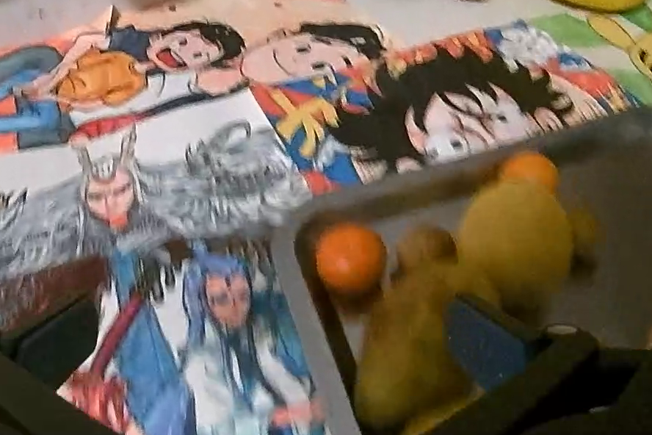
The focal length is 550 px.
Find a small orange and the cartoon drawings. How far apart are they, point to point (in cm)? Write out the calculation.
Small orange: at (351, 257), depth ≈ 24.8 cm
Cartoon drawings: at (134, 185), depth ≈ 32.1 cm
Offset across the image ≈ 12.3 cm
Depth offset = 32.1 - 24.8 = 7.3 cm
Total distance = sqrt(offset across the image^2 + depth offset^2) = sqrt(12.3^2 + 7.3^2) = 14.3 cm
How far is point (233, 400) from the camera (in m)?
0.220
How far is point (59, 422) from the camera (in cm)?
6.5
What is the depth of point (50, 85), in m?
0.403
